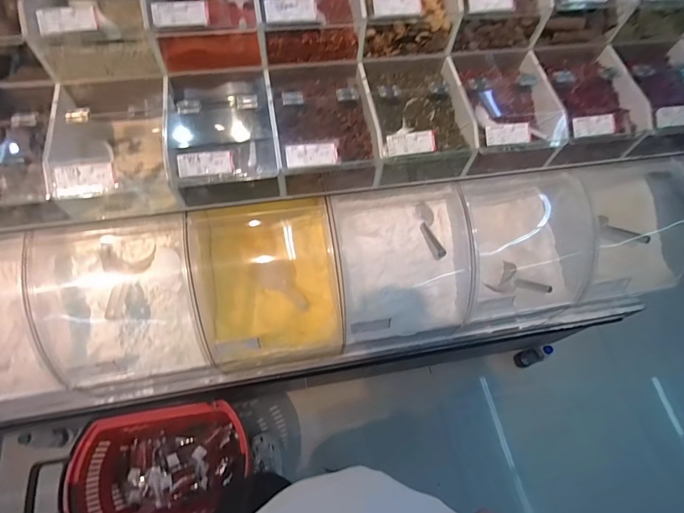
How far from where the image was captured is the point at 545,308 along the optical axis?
1.036 meters

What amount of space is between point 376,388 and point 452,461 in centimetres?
44.5

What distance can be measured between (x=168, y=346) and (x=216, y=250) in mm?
265

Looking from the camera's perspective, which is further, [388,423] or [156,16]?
[388,423]

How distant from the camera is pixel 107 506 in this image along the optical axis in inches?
45.94

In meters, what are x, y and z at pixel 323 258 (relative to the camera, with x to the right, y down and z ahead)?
(-0.049, 0.006, 1.014)

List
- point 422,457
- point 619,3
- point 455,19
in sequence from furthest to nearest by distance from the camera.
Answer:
1. point 422,457
2. point 619,3
3. point 455,19

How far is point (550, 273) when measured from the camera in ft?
3.354

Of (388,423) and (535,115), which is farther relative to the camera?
(388,423)

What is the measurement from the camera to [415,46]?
0.826 metres

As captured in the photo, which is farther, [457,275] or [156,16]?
[457,275]

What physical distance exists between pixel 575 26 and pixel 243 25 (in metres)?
0.707

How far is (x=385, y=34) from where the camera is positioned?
2.577 feet

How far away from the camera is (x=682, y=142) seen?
0.895 metres

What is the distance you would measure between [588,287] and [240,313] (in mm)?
870

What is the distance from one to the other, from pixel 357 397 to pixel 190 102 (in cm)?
132.5

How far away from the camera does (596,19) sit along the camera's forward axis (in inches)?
33.99

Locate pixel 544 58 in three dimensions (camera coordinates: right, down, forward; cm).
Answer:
(45.2, -44.3, 87.4)

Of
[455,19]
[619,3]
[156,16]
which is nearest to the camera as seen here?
[156,16]

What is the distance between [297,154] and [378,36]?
300 millimetres

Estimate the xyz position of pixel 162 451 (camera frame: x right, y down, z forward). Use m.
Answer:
(-0.576, 0.626, 1.255)

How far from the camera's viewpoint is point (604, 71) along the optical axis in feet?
2.845

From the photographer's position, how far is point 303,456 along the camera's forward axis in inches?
59.76
